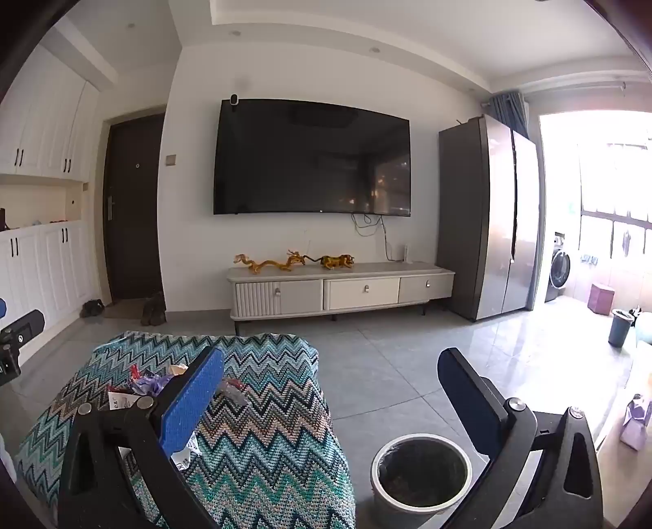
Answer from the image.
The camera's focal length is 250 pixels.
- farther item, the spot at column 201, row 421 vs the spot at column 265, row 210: the spot at column 265, row 210
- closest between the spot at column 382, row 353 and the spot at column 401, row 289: the spot at column 382, row 353
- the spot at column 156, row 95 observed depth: 1.48 meters
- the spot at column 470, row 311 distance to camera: 1.87 meters
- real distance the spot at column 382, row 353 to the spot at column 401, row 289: 0.62 meters
